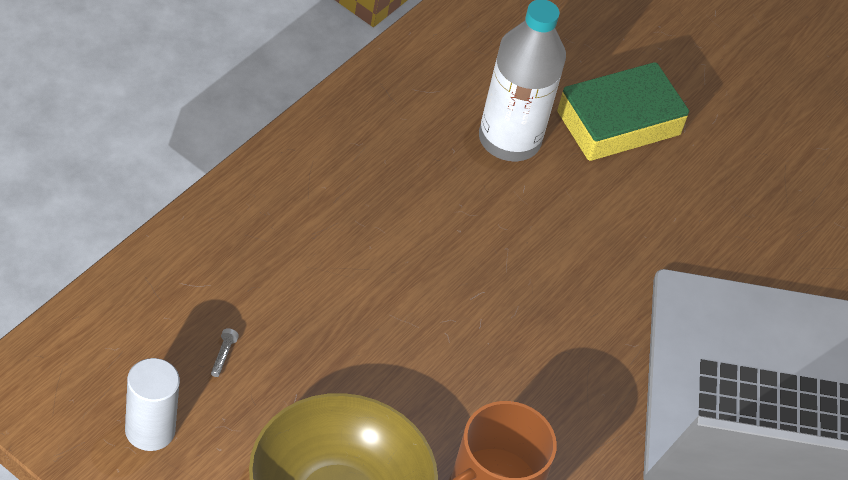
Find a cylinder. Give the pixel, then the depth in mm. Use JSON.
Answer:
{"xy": [151, 404], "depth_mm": 1791}

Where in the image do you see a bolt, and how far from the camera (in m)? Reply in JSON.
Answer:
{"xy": [224, 349], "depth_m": 1.913}

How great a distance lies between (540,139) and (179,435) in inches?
19.22

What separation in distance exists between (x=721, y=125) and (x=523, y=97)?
0.836 feet

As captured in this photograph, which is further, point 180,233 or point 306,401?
point 180,233

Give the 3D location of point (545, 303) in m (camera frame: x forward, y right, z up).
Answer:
(2.008, 0.115, -0.060)

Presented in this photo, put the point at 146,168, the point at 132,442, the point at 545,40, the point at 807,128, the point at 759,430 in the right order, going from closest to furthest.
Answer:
the point at 759,430 < the point at 132,442 < the point at 545,40 < the point at 807,128 < the point at 146,168

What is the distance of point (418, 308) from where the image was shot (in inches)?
78.12

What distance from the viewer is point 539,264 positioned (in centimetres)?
203.5

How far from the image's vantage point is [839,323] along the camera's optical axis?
2.027 metres

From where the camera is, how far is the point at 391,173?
6.817ft

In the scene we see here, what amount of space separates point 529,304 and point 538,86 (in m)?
0.208

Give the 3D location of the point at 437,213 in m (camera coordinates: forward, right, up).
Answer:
(2.056, 0.013, 0.026)

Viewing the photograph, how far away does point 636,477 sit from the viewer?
6.249ft

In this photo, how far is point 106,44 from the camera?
3.095 m

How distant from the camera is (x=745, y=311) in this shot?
2.020 meters

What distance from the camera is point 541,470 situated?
5.913 feet

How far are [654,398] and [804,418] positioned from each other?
0.461 feet

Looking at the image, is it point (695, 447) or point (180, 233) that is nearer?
point (695, 447)
